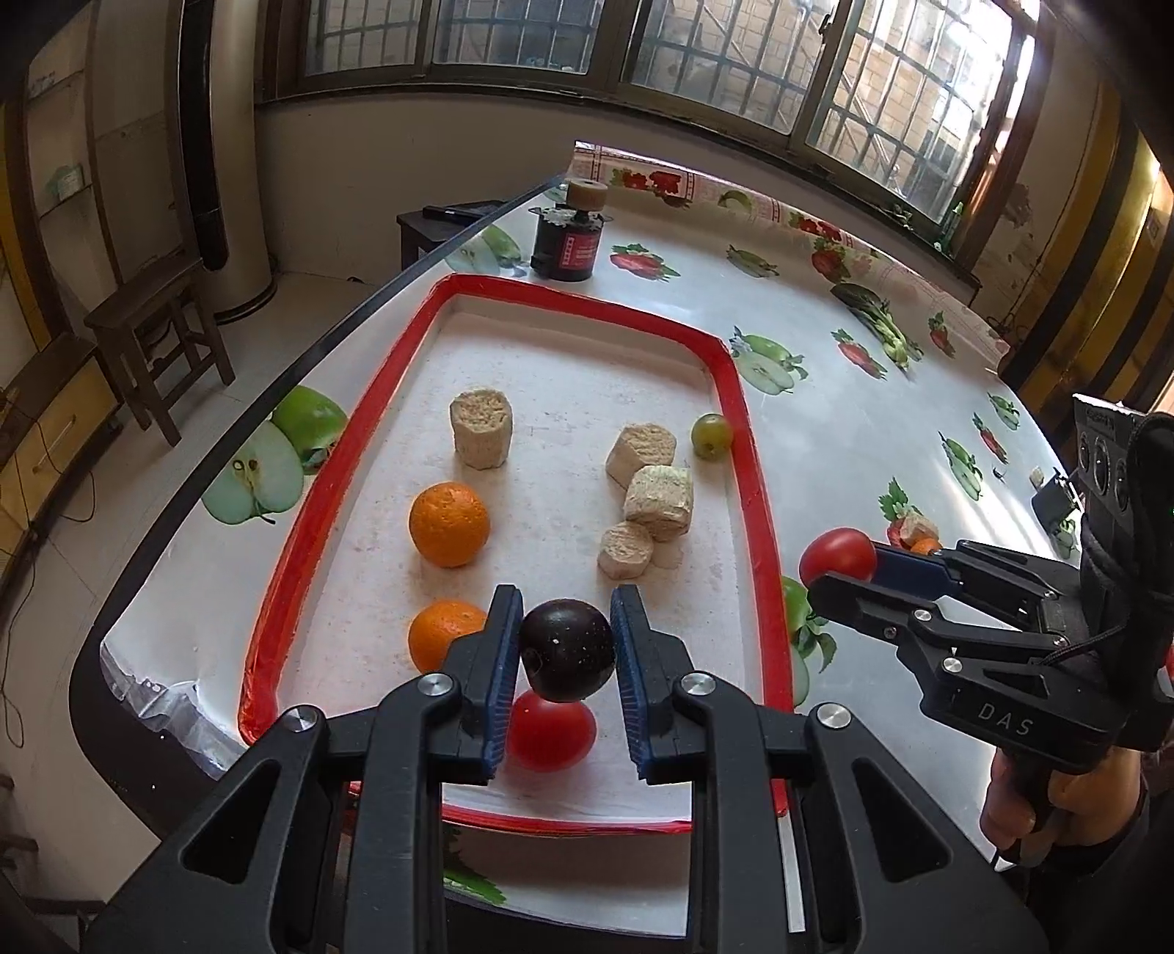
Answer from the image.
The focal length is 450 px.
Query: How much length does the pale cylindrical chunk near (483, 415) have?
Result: 39 millimeters
